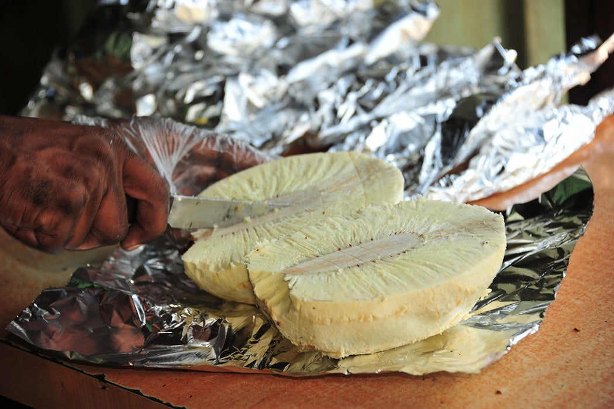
If I'm looking through this camera, how far away is the knife?
(A) 185.3 centimetres
(B) 110.3 centimetres
(C) 311.3 centimetres
(D) 65.7 centimetres
D
What distance separates the knife at (215, 210) from the roasted breadfruit slice at (378, 275)?
(A) 8.4 centimetres
(B) 15.8 centimetres
(C) 29.9 centimetres
(D) 4.4 centimetres
B
Between the aluminum foil at (243, 337) and the spot at (511, 146), what's the distance?
(A) 52.0 centimetres
(B) 87.0 centimetres
(C) 31.1 centimetres
(D) 145.5 centimetres
C
How far back from the lens is the roasted breadfruit slice at (378, 275)?
(A) 54.5 centimetres
(B) 152.5 centimetres
(C) 91.1 centimetres
(D) 255.1 centimetres
A
Depth to the aluminum foil at (243, 337), please.
(A) 58.8 centimetres
(B) 38.2 centimetres
A
What is the distance between the camera and the spot at (242, 329)?
(A) 59.7 centimetres
(B) 16.6 centimetres
(C) 25.5 centimetres
(D) 39.0 centimetres
A
is the spot at (558, 281) nearer to camera compared to the spot at (511, 146)
(A) No
(B) Yes
B
